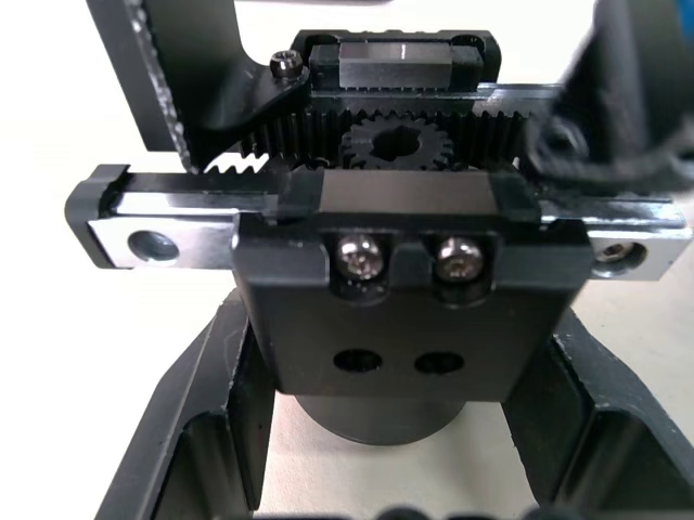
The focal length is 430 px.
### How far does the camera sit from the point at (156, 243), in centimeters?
6 cm

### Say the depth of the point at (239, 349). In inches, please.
3 in

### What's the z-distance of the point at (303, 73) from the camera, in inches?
3 in

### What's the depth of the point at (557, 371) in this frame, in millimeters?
66 mm

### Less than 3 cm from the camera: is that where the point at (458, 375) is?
nope

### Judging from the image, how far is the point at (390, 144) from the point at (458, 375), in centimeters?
4 cm

